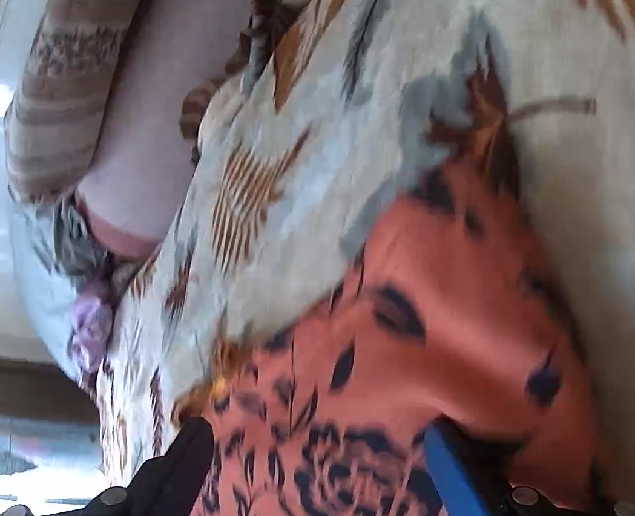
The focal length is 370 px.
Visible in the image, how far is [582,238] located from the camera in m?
0.102

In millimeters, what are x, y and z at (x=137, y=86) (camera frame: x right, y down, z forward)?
(-245, -250, 437)

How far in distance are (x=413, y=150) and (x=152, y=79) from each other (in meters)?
0.416

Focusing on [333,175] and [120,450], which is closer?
[333,175]

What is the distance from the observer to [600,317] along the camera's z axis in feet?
0.301

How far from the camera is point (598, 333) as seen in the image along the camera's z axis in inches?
3.57

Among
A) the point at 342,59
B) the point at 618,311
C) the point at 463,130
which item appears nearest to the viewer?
the point at 618,311

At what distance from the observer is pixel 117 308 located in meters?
0.674

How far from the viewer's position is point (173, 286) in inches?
18.32

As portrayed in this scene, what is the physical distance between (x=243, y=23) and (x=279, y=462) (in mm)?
457

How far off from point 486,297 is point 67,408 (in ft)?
4.807

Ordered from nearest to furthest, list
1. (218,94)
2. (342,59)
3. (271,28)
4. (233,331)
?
(342,59) → (233,331) → (271,28) → (218,94)

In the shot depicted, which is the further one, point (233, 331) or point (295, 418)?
point (233, 331)

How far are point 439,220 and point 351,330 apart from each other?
0.061 meters

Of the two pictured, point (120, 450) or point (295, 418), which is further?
point (120, 450)

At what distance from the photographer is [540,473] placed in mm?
74

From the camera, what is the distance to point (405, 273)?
0.423ft

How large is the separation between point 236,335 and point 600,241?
0.257 meters

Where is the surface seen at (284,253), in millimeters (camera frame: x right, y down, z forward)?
(-22, -3, 256)

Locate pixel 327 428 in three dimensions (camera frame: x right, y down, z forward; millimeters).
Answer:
(5, 74, 149)

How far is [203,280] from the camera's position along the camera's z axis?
37.1cm

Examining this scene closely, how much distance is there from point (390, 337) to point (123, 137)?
1.700 ft

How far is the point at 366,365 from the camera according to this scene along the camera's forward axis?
141 millimetres
